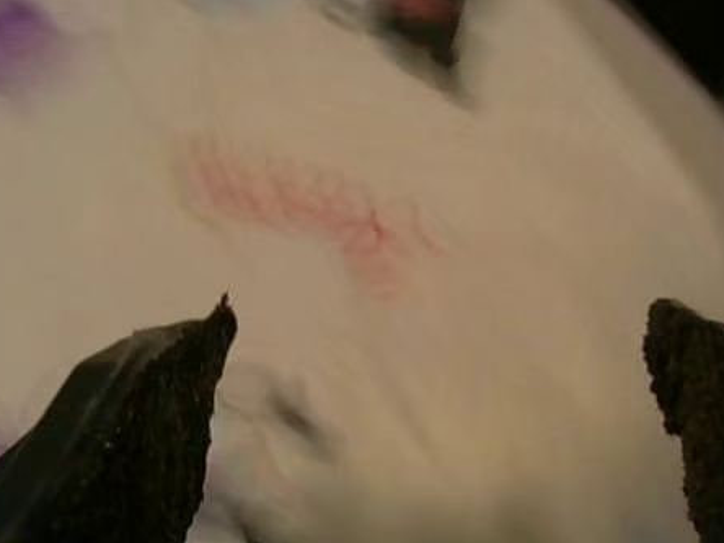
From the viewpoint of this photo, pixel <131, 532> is 7 centimetres away.
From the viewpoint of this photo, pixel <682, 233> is 34 centimetres away.
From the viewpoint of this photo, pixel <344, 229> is 34 centimetres away.
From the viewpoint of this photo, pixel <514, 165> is 36 centimetres away.
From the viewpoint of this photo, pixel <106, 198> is 37 centimetres away.
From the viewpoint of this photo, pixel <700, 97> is 47 centimetres away.
